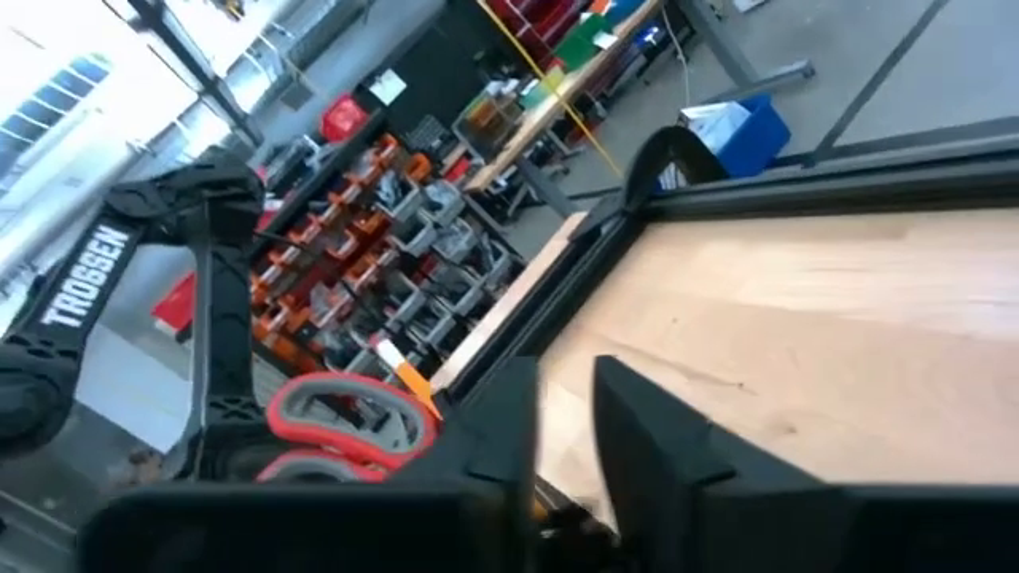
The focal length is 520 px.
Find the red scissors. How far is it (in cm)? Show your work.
Position in the image: (355, 454)
Opposite edges: (269, 426), (435, 426)
Span in pixels = 435 - 269 = 166 px
Real span ≈ 6.4 cm
Depth = focal length · real span / span in pixels = 520 · 6.4 / 166 = 20.0 cm
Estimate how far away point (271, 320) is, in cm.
194.0
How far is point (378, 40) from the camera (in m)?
4.049
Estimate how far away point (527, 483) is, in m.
0.067
